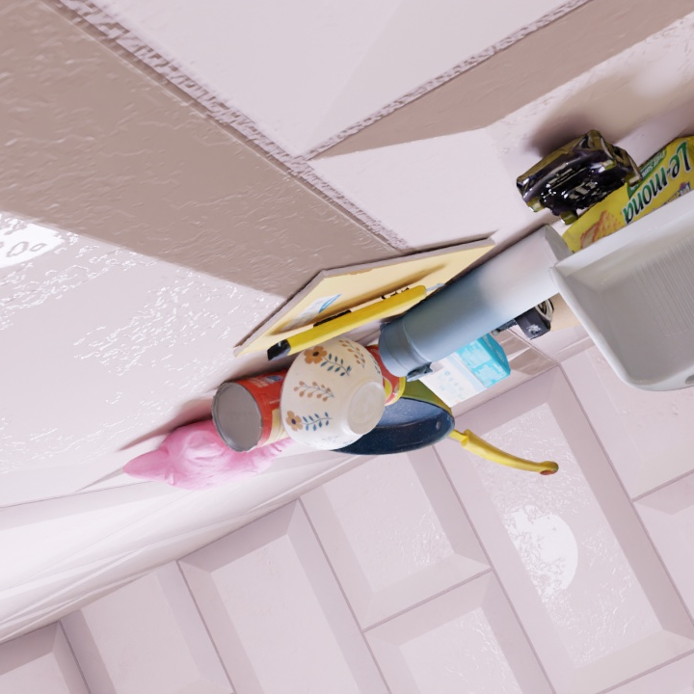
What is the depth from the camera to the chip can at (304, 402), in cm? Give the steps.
Edge pixels: (229, 447), (402, 377)
True size across the line of sight ≈ 19.4 cm
Size in pixels = √((402 - 229)² + (447 - 377)²) = 187 px
Focal length ≈ 880 px
Distance = focal length × true size / size in pixels = 880 × 19.4 / 187 = 91.3 cm
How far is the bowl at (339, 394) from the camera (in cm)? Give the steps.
Edge pixels: (333, 339), (333, 450)
True size across the line of sight ≈ 10.7 cm
Size in pixels = 450 - 339 = 111 px
Distance = focal length × true size / size in pixels = 880 × 10.7 / 111 = 84.8 cm
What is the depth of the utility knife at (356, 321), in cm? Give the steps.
Edge pixels: (266, 354), (427, 290)
True size across the line of sight ≈ 14.6 cm
Size in pixels = √((427 - 266)² + (354 - 290)²) = 173 px
Distance = focal length × true size / size in pixels = 880 × 14.6 / 173 = 74.3 cm
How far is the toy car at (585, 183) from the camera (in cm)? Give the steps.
Edge pixels: (531, 209), (625, 149)
True size across the line of sight ≈ 8.1 cm
Size in pixels = √((625 - 531)² + (209 - 149)²) = 112 px
Distance = focal length × true size / size in pixels = 880 × 8.1 / 112 = 63.6 cm
